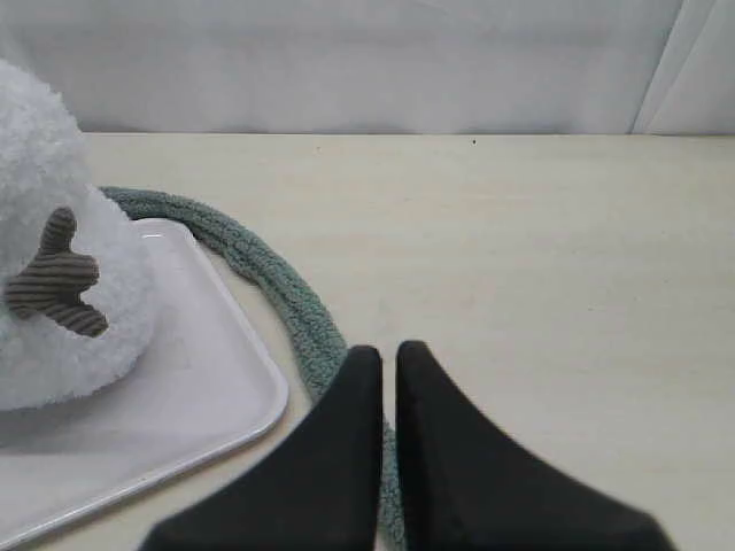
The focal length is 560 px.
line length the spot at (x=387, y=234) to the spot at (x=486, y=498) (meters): 0.448
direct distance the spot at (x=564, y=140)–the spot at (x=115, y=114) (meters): 0.542
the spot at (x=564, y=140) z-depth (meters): 0.698
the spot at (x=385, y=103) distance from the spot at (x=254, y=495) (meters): 0.633
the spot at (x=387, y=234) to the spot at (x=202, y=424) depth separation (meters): 0.178
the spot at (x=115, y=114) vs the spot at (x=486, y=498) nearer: spot at (x=486, y=498)
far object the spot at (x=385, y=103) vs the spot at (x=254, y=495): spot at (x=385, y=103)
